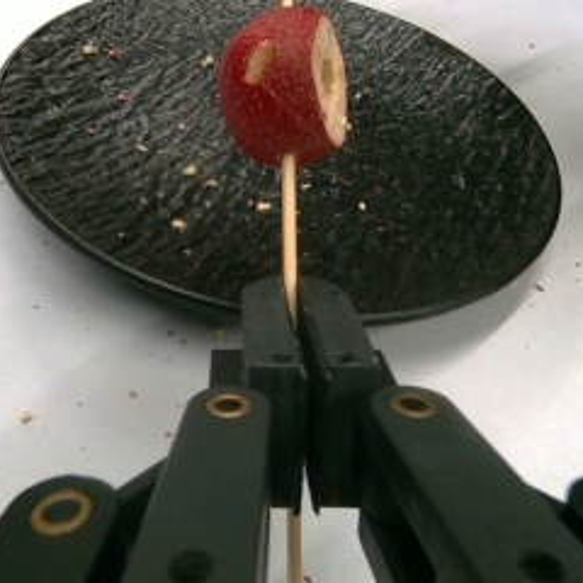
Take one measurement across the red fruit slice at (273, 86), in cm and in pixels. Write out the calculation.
Physical size ≈ 2.5 cm
Opposite edges: (219, 86), (346, 86)
Size in pixels = 346 − 219 = 127 px
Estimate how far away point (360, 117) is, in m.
0.224
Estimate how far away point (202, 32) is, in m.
0.243
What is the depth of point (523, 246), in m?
0.165
